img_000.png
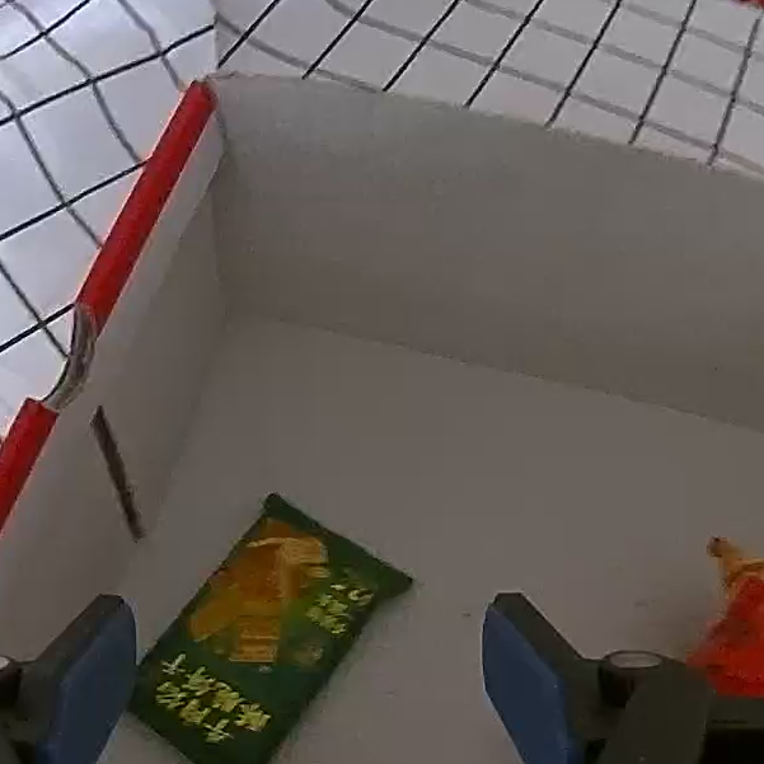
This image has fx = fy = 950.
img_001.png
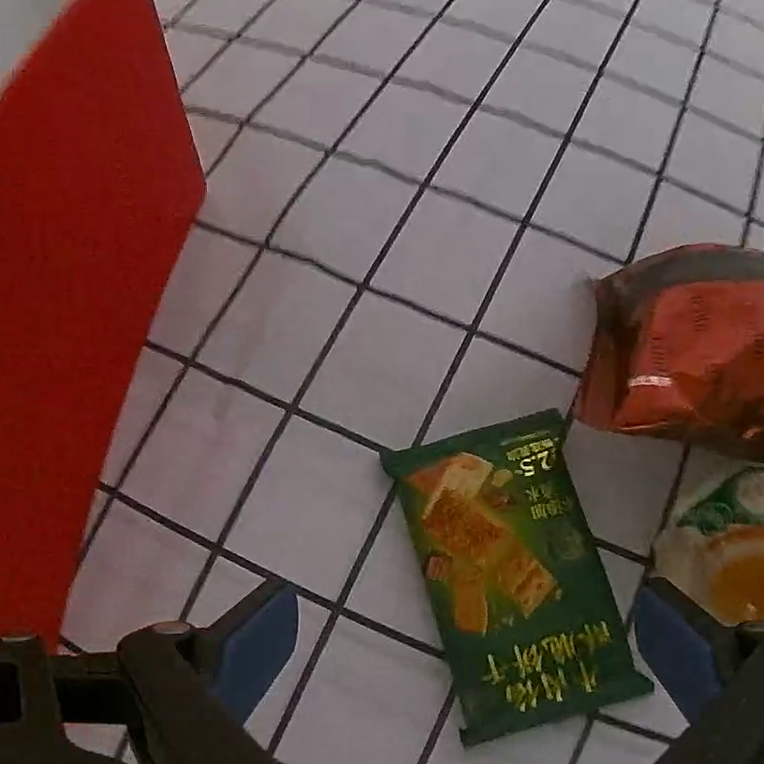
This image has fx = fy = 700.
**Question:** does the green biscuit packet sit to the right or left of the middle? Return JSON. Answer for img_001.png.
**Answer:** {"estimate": "right"}

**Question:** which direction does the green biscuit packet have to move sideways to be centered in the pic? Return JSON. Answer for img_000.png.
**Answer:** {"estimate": "right"}

